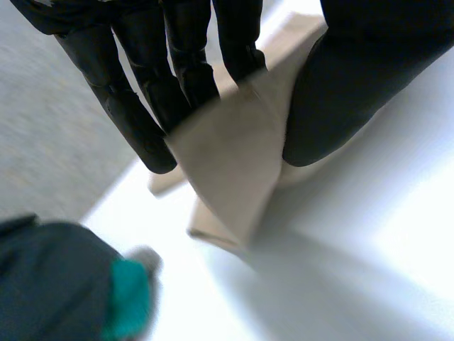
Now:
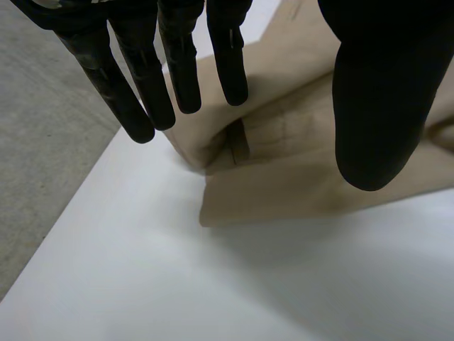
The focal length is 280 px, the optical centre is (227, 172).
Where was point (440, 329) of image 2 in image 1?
[311, 249]
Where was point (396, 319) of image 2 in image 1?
[294, 245]
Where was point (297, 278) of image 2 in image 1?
[256, 224]
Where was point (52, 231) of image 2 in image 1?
[113, 187]
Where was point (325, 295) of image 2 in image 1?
[267, 232]
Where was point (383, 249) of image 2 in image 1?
[303, 212]
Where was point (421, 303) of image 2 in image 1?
[308, 239]
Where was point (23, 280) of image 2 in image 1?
[90, 218]
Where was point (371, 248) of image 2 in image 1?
[297, 212]
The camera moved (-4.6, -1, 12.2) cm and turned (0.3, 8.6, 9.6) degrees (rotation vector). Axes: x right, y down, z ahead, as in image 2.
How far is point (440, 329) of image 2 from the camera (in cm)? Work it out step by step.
Match in image 1: (311, 249)
Lens distortion: small
With the camera's turn undone = (311, 249) rotated by (-0.3, -8.6, -9.6) degrees = (278, 237)
Disparity in x = 278 - 440 = -162 px
Pixels from centre = 278 - 227 = 51 px
Depth = (focal length · move right - pixels from centre · move ahead) / disparity = (280 · (-4.6) - 51 · 12.2) / (-162) = (-1288 - 622.2) / (-162) = -1910.2 / (-162) = 11.8 cm
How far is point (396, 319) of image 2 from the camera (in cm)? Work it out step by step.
Match in image 1: (294, 245)
Lens distortion: small
With the camera's turn undone = (294, 245) rotated by (-0.3, -8.6, -9.6) degrees = (262, 236)
Disparity in x = 262 - 396 = -134 px
Pixels from centre = 262 - 227 = 35 px
Depth = (focal length · move right - pixels from centre · move ahead) / disparity = (280 · (-4.6) - 35 · 12.2) / (-134) = (-1288 - 427) / (-134) = -1715 / (-134) = 12.8 cm
